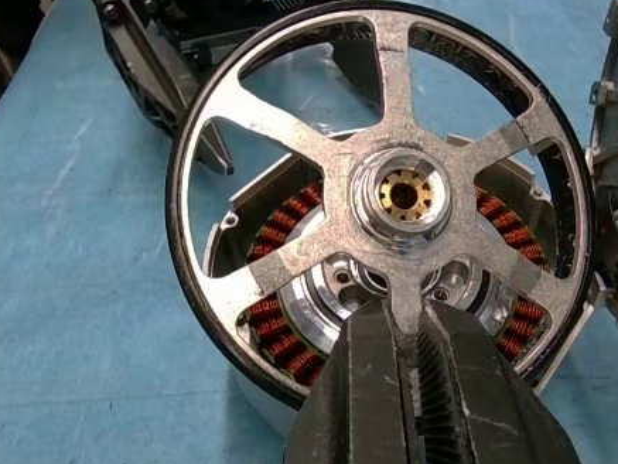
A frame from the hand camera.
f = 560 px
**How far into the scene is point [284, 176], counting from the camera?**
0.139m

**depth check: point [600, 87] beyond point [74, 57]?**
No

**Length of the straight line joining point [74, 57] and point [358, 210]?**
0.234m

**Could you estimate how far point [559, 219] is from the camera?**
0.124m

